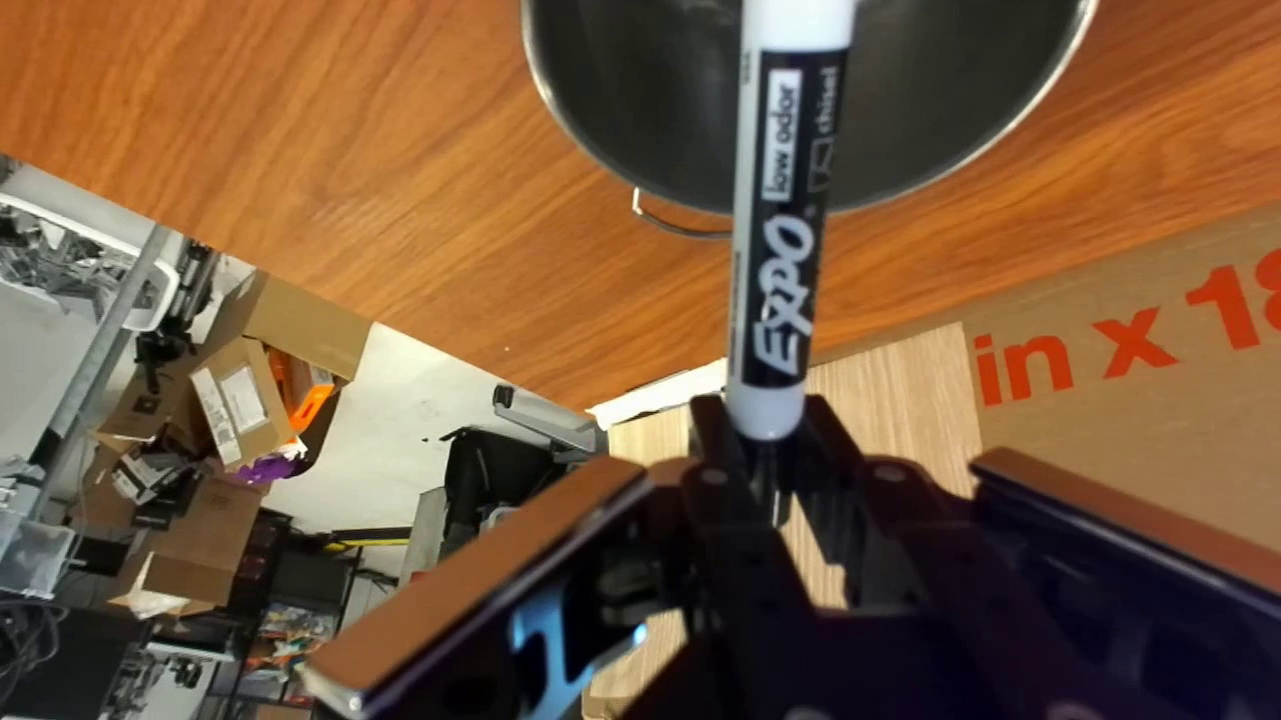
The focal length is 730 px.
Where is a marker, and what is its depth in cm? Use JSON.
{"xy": [798, 31], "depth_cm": 11.1}
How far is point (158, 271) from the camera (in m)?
1.272
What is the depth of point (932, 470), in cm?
29.5
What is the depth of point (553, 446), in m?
2.323
